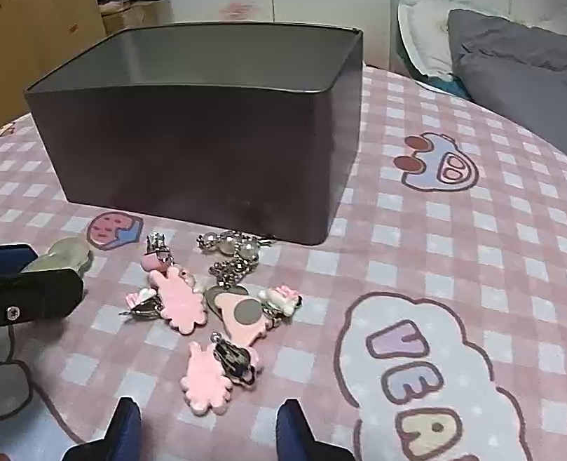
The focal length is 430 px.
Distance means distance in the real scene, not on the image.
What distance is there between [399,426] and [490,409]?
34mm

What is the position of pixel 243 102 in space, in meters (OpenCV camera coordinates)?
(-0.012, -0.045, 0.146)

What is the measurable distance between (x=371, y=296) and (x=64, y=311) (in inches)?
4.52

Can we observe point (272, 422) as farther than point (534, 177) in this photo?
No

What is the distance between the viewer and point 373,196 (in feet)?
0.67

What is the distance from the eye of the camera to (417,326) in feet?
0.49

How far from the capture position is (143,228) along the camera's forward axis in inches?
7.52

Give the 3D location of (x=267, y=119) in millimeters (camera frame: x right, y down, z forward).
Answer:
(-5, -39, 148)

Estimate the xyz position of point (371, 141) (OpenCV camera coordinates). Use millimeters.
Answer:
(52, -52, 245)

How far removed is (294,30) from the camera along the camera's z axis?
0.677 ft

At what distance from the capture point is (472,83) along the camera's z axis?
0.92m

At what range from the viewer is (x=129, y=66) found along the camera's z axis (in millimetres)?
174

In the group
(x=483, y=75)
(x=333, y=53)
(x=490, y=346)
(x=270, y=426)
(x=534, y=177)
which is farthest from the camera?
(x=483, y=75)

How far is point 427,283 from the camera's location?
164 mm

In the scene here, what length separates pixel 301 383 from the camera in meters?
0.13

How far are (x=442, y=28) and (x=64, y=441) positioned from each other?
1.30m

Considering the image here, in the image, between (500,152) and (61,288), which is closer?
(61,288)

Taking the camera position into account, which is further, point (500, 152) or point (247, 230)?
point (500, 152)

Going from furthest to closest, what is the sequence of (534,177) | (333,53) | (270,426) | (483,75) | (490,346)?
1. (483,75)
2. (534,177)
3. (333,53)
4. (490,346)
5. (270,426)

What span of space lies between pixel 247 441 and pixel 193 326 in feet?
0.15

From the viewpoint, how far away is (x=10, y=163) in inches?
9.89

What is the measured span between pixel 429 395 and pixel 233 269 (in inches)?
3.43

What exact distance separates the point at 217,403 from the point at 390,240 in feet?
0.33
